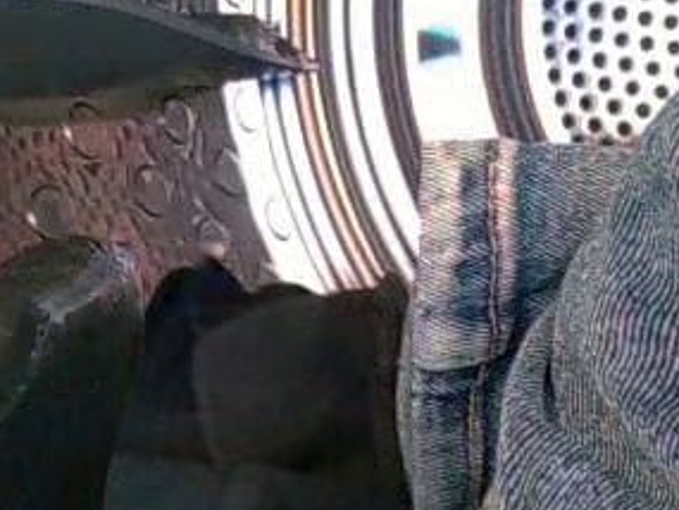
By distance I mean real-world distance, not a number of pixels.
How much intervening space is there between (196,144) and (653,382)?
0.416 meters

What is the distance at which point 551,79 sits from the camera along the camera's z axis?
531 mm

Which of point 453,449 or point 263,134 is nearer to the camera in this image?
point 453,449

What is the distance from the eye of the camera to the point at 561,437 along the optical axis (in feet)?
0.364

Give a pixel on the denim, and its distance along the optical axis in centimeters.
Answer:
(677, 453), 9.7 centimeters

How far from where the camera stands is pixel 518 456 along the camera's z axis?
4.45 inches

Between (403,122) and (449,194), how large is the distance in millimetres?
393

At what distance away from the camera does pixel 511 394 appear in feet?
0.401

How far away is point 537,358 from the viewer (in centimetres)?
12.3

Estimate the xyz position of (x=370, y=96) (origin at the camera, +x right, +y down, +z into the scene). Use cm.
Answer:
(1.7, -8.8, 53.3)

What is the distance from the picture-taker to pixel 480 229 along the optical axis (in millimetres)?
149

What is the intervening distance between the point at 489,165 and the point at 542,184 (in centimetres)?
1.0

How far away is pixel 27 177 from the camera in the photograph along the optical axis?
14.54 inches

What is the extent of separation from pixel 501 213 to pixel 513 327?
1.8cm

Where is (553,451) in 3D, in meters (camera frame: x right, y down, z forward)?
(0.024, 0.022, 0.110)

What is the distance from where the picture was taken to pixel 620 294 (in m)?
0.109

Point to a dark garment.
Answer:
(248, 453)
